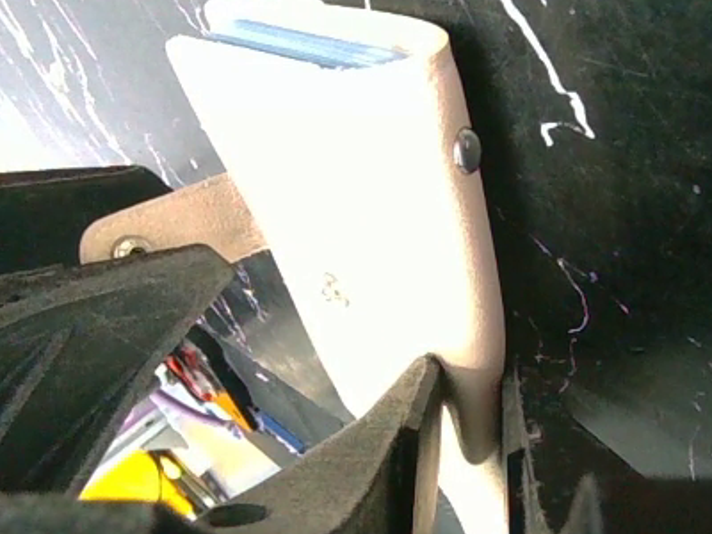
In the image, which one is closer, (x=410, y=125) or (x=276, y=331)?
(x=410, y=125)

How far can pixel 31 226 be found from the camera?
0.607ft

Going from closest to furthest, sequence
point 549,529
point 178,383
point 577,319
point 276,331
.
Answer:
point 549,529 < point 577,319 < point 276,331 < point 178,383

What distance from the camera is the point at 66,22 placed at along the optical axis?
258 mm

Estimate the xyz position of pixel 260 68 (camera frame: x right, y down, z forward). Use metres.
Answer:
(-0.015, -0.034, 0.138)

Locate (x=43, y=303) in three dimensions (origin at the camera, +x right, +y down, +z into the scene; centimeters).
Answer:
(-5.9, 0.7, 16.4)

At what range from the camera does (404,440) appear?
0.099 meters

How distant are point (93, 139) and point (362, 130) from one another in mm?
228

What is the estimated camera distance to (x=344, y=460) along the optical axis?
9.2 centimetres

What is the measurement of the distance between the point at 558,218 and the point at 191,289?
0.306ft

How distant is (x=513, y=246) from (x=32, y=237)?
0.361ft

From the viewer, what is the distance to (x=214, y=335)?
399 mm

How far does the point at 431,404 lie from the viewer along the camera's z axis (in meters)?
0.125

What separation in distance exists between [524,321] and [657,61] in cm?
7.0

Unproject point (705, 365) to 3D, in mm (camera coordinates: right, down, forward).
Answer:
(54, 15, 112)

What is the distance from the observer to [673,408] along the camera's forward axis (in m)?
0.126

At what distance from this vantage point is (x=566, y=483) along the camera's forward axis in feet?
0.259

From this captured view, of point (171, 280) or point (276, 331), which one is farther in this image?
point (276, 331)

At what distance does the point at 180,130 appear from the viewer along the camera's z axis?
23.7cm

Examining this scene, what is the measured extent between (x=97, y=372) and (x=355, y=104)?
9.2cm

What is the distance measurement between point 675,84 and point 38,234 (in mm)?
146

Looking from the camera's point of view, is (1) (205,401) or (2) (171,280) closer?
(2) (171,280)

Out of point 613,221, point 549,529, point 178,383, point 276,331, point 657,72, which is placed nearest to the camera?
point 549,529
